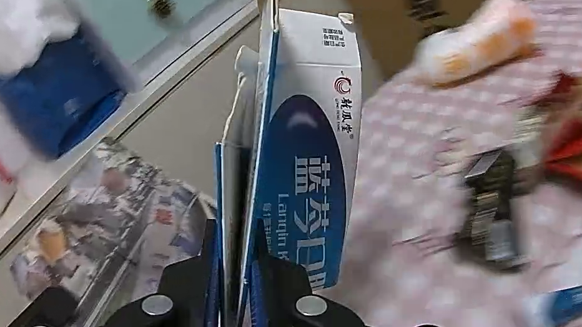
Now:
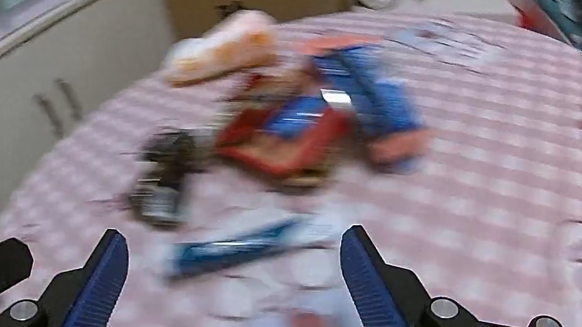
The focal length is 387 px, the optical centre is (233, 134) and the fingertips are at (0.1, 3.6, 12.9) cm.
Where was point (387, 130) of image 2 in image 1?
out of view
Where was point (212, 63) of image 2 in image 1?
[479, 59]
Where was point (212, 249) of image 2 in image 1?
out of view
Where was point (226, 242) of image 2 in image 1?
out of view
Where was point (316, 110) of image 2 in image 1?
out of view
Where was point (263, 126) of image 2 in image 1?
out of view
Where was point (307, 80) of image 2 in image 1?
out of view
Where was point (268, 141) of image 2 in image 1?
out of view
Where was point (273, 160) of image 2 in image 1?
out of view
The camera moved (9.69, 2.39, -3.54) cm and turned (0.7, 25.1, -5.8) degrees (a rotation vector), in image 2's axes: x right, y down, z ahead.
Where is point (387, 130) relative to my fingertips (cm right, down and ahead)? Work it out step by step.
In image 1: out of view, so can't triangulate
Depth by eye ≈ 20.7 cm
Right of the camera ≈ 8.7 cm
Down from the camera ≈ -0.2 cm
Offset = (right, down, depth) - fingertips = (8.7, -0.2, 20.7) - (0.1, 3.6, 12.9) = (8.6, -3.8, 7.8) cm
Between the fingers? no
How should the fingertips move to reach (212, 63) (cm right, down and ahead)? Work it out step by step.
In image 1: (479, 59)
Lens distortion: too large to triangulate
Depth by eye ≈ 37.2 cm
Right of the camera = (x - centre x) · depth / focal length = (212 - 233) · 37.2 / 387 = -2.0 cm
Down from the camera = (y - centre y) · depth / focal length = (63 - 134) · 37.2 / 387 = -6.8 cm
Offset = (right, down, depth) - fingertips = (-2.0, -6.8, 37.2) - (0.1, 3.6, 12.9) = (-2.1, -10.4, 24.3) cm
Between the fingers? no
